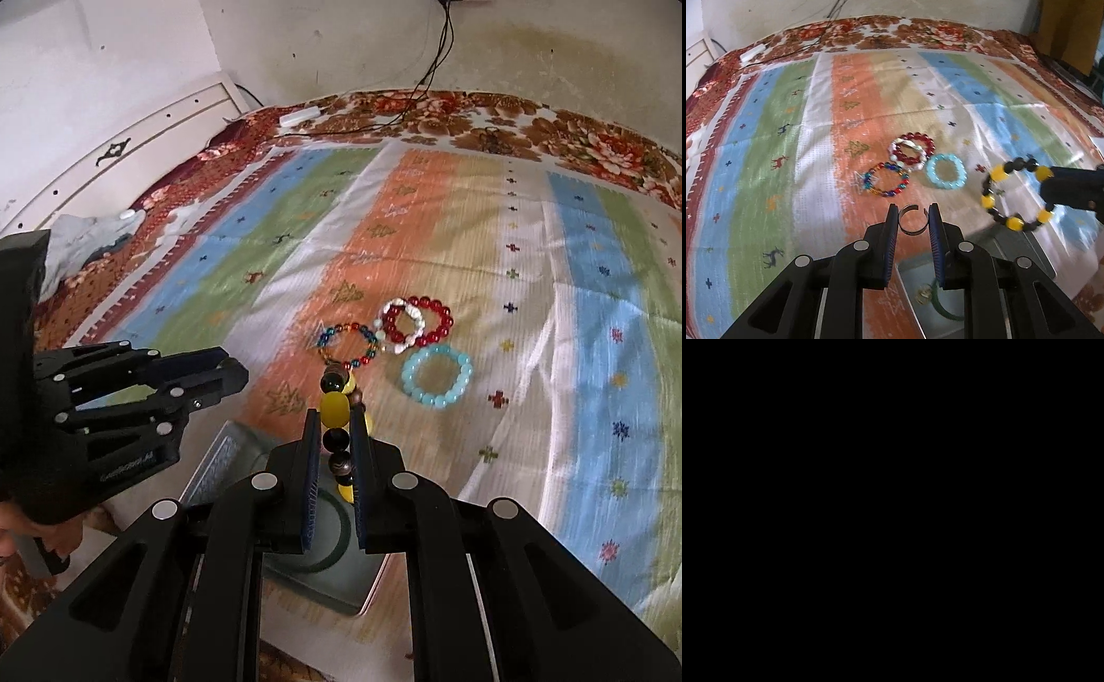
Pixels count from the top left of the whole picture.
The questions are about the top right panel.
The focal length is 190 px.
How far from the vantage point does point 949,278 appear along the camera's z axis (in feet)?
0.212

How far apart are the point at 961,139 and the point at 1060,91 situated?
798mm

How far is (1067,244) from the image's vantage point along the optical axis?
192mm

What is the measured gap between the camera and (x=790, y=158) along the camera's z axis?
294 mm

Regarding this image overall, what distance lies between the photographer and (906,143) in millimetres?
322

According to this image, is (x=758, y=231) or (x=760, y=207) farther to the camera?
(x=760, y=207)

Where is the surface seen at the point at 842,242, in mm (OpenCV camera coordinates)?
(-64, 88, 217)

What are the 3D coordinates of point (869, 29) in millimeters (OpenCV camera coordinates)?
(-139, -676, 750)

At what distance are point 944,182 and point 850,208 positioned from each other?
14.0 cm

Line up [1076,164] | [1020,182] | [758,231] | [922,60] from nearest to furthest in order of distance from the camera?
1. [758,231]
2. [1020,182]
3. [1076,164]
4. [922,60]

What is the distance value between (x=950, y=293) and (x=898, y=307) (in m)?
0.059

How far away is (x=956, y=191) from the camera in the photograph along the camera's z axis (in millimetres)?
274

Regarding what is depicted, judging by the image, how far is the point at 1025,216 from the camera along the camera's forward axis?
0.236 metres

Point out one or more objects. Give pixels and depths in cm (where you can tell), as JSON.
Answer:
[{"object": "green bangle", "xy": [946, 305]}, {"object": "silver open ring", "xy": [912, 219]}, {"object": "floral blanket", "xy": [877, 31], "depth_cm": 74.6}, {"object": "grey metal tray", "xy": [931, 311], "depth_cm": 16.7}, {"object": "striped cloth", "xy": [816, 144], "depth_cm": 31.8}]

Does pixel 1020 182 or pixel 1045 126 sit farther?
pixel 1045 126

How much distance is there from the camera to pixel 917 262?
0.172 metres

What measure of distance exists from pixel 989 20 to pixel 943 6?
34.1 cm

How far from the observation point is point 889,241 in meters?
0.086
